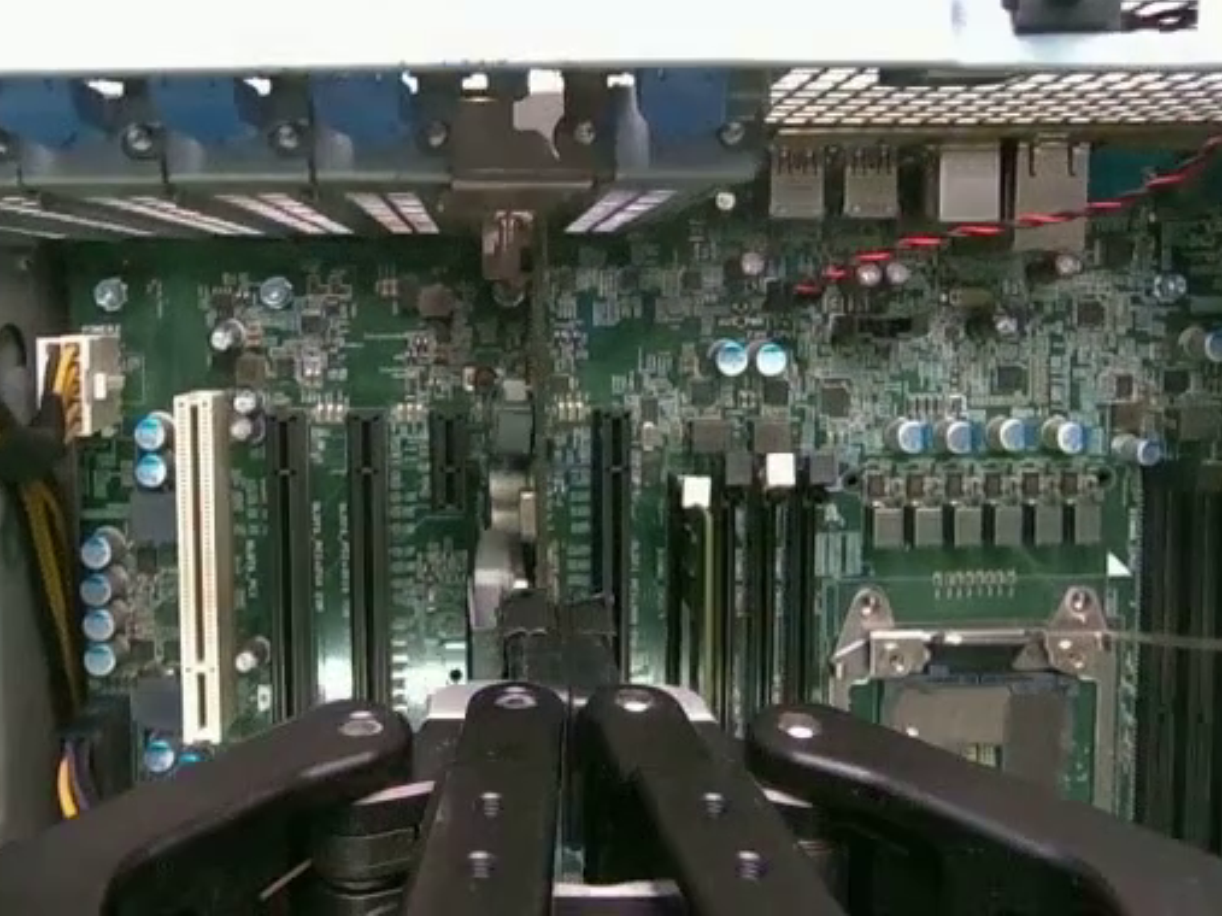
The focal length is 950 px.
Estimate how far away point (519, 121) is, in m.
0.131
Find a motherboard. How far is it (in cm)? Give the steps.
Pixel: (837, 480)
Opposite edges: (80, 473), (1142, 509)
Apparent size = sqrt((1142 - 80)^2 + (509 - 473)^2) = 1063 px
True size ≈ 27.5 cm
Distance = focal length * true size / apparent size = 950 * 27.5 / 1063 = 24.6 cm
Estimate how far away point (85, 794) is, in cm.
21.4
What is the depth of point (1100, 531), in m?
0.240
